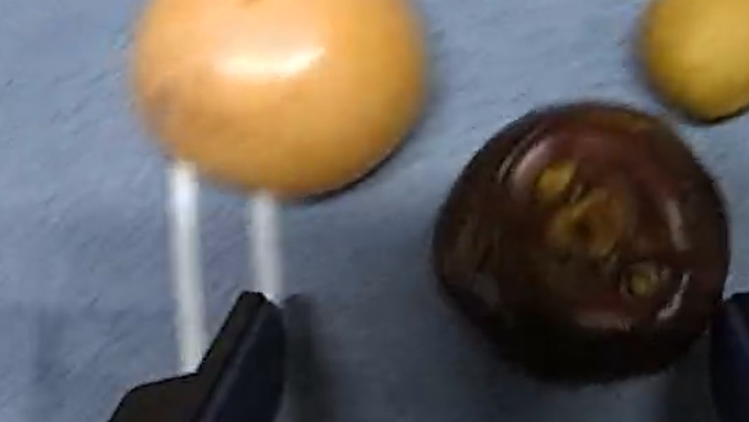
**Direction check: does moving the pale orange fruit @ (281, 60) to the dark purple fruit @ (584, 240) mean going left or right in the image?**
right

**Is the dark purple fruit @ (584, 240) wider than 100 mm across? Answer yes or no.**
no

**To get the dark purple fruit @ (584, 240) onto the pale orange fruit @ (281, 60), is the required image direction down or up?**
up

